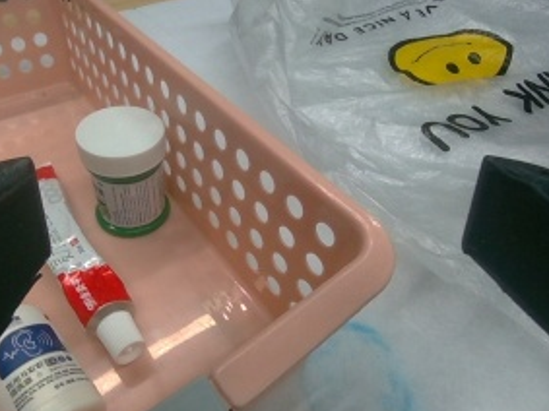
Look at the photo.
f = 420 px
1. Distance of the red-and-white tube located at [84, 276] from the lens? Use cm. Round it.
From the lens, the red-and-white tube located at [84, 276] is about 17 centimeters away.
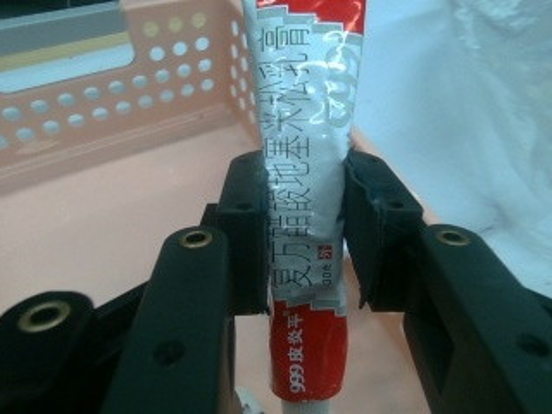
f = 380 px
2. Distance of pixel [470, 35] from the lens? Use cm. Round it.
From the lens, pixel [470, 35] is about 35 centimeters away.
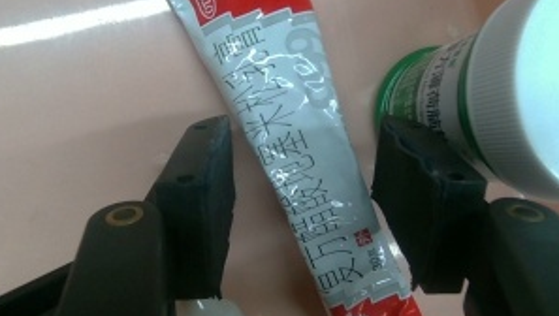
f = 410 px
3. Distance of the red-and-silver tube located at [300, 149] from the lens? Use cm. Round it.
From the lens, the red-and-silver tube located at [300, 149] is about 10 centimeters away.
